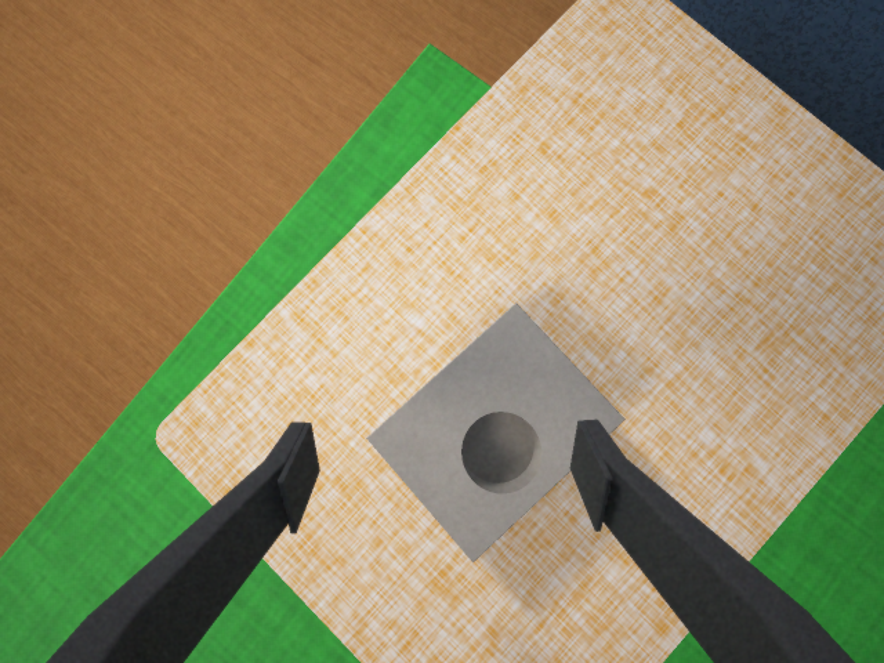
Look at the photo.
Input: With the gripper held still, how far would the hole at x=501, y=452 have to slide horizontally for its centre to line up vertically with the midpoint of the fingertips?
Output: 2.9 cm.
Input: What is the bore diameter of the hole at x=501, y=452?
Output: 3.8 cm.
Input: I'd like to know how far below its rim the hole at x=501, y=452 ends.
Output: 1.8 cm.
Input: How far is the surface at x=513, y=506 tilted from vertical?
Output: 90°.
